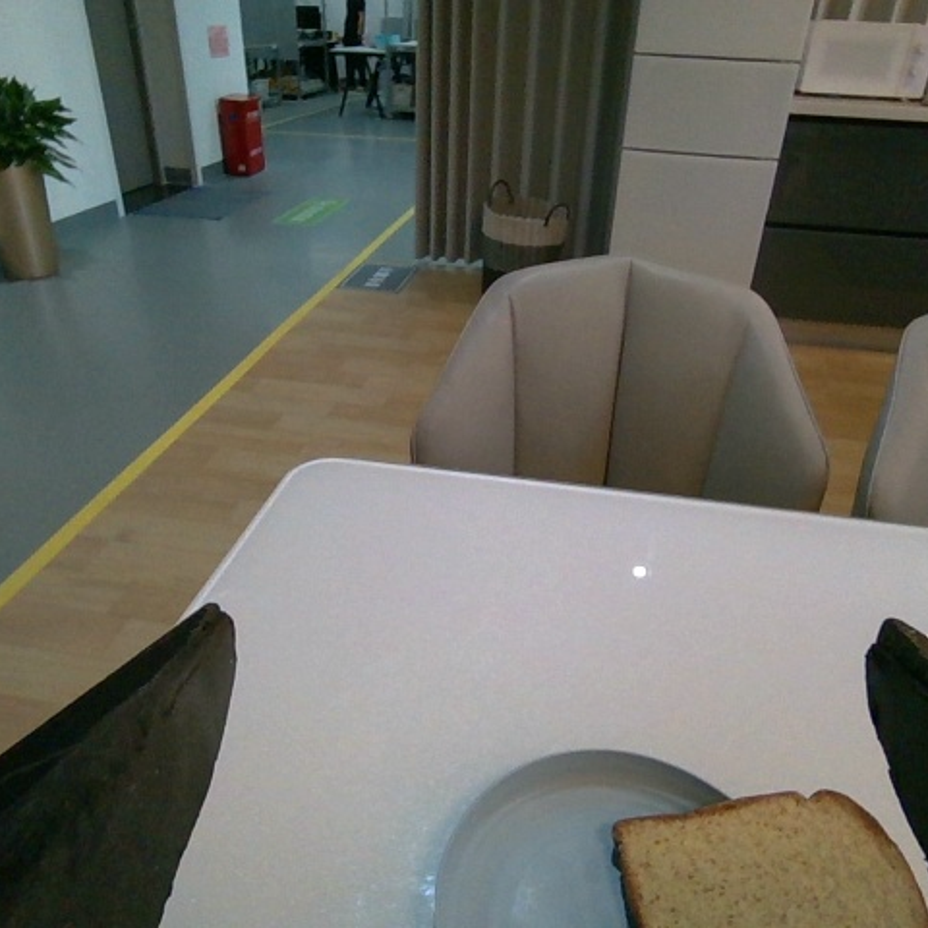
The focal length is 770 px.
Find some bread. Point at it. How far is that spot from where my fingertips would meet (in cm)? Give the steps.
Where the fingertips would meet: pixel (543, 636), depth ≈ 10.2 cm
Bread: pixel (768, 872), depth ≈ 39.2 cm
Forward = object depth - fingertip depth = 39.2 - 10.2 = 29.0 cm
Right of the fingertips ≈ 14.1 cm
Down from the fingertips ≈ 18.3 cm
Total distance = √(forward² + right² + down²) = √(29.0² + 14.1² + 18.3²) = 37.1 cm
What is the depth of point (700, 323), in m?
0.899
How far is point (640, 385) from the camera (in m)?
0.930
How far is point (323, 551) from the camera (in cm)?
71.7
